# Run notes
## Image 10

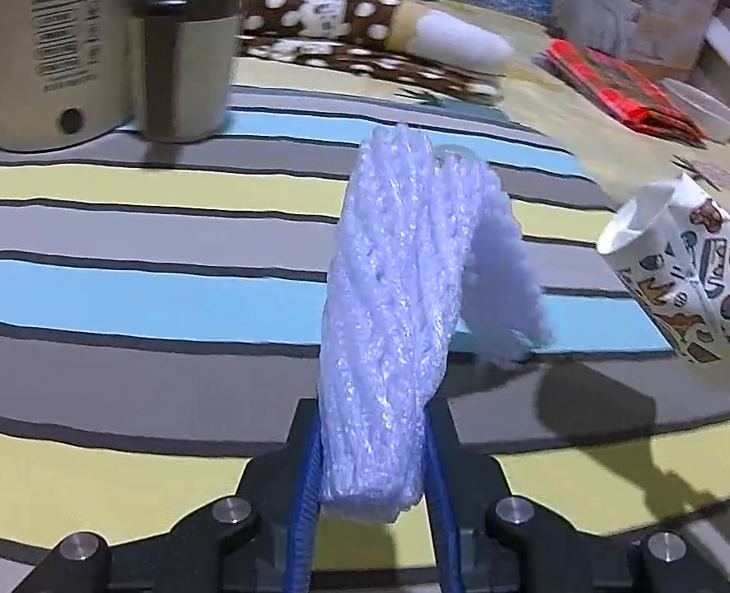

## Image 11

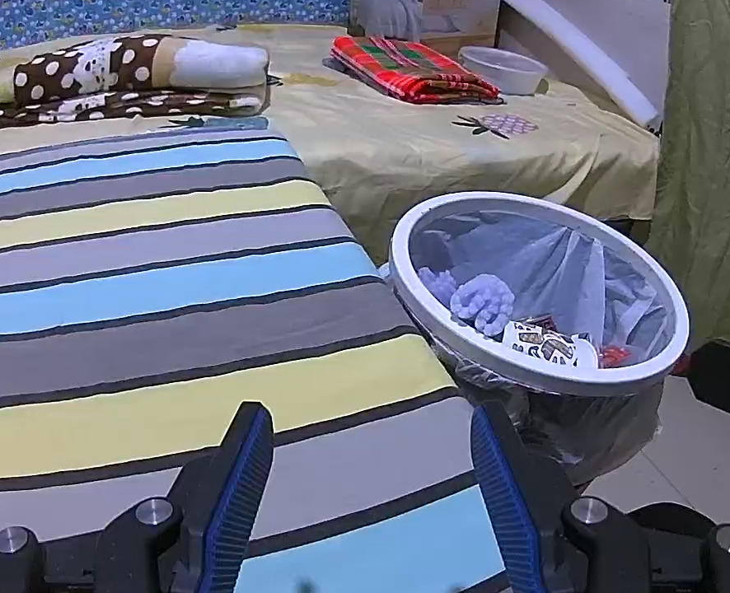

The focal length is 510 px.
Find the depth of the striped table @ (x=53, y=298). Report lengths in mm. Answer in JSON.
{"estimate_mm": 281}
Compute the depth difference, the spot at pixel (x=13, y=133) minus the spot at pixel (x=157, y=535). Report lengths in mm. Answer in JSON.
{"estimate_mm": 575}
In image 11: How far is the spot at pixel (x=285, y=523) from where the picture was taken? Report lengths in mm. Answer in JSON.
{"estimate_mm": 196}
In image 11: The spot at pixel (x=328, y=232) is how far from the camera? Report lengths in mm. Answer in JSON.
{"estimate_mm": 379}
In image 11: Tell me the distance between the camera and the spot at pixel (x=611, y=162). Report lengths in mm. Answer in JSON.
{"estimate_mm": 895}
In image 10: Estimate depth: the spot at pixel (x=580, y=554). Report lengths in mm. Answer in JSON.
{"estimate_mm": 65}
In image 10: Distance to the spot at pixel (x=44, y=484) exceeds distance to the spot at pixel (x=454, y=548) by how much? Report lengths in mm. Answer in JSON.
{"estimate_mm": 80}
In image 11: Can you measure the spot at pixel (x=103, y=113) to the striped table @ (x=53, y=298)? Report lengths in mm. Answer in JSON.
{"estimate_mm": 588}
